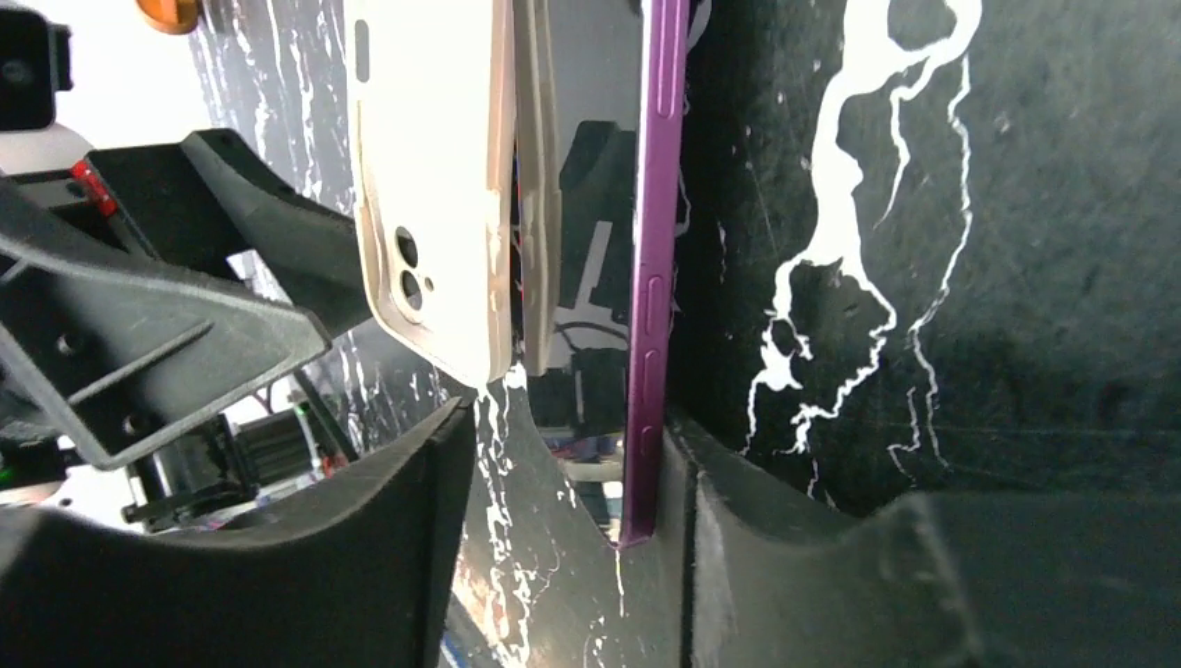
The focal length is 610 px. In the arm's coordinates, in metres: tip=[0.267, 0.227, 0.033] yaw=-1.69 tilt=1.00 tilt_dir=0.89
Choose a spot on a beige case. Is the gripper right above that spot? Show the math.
Beige case: at (432, 100)
Where the gripper would land: (589, 400)
Gap right in the image ~ -0.071 m
Gap up in the image ~ 0.070 m
Image right, in the arm's axes = (cos(yaw), sin(yaw)) = (cos(-1.69), sin(-1.69)) = (-0.119, -0.993)
Image up, in the arm's axes = (-sin(yaw), cos(yaw)) = (0.993, -0.119)
Move = gap right * image right + gap up * image up = -0.071 * (-0.119, -0.993) + 0.070 * (0.993, -0.119) = (0.078, 0.062) m
Goal = tip + move = (0.267, 0.227) + (0.078, 0.062) = (0.345, 0.289) m
Distance to move = sqrt(0.078**2 + 0.062**2) = 0.100 m
Lined up (within 0.02 m)? 0.100 >= 0.02, so no
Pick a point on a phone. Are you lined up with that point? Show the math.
Phone: at (600, 49)
Where the gripper would land: (589, 400)
Gap right in the image ~ -0.003 m
Gap up in the image ~ 0.081 m
Image right, in the arm's axes = (cos(yaw), sin(yaw)) = (cos(-1.69), sin(-1.69)) = (-0.119, -0.993)
Image up, in the arm's axes = (-sin(yaw), cos(yaw)) = (0.993, -0.119)
Move = gap right * image right + gap up * image up = -0.003 * (-0.119, -0.993) + 0.081 * (0.993, -0.119) = (0.081, -0.007) m
Goal = tip + move = (0.267, 0.227) + (0.081, -0.007) = (0.348, 0.220) m
Distance to move = sqrt(0.081**2 + (-0.007)**2) = 0.081 m
Lined up (within 0.02 m)? 0.081 >= 0.02, so no
